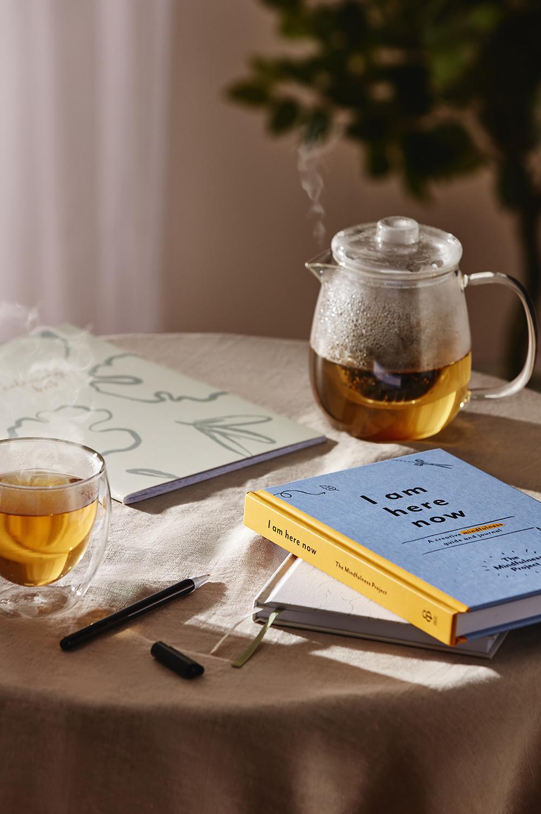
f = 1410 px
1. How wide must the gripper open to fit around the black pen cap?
approx. 1.2 centimeters
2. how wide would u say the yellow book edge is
approx. 2.6 centimeters
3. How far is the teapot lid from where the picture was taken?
approx. 112.3 centimeters
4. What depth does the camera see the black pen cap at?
approx. 83.8 centimeters
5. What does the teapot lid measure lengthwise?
approx. 10.4 centimeters
